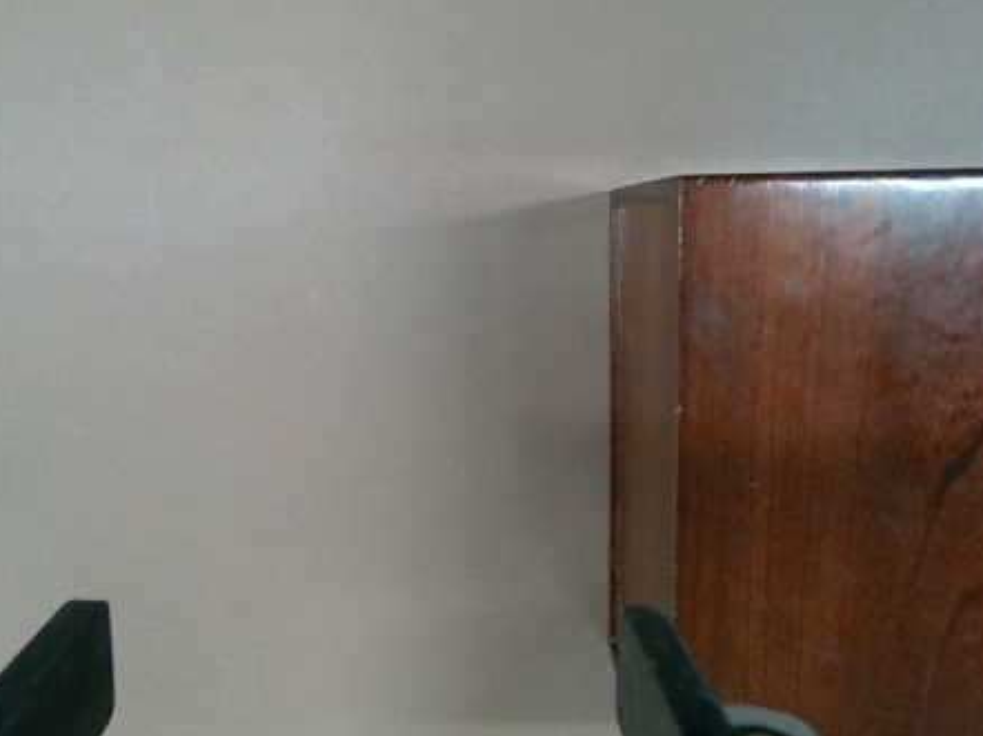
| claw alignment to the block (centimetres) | right by 22.8 and up by 2.0 |
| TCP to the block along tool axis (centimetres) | 25.5 |
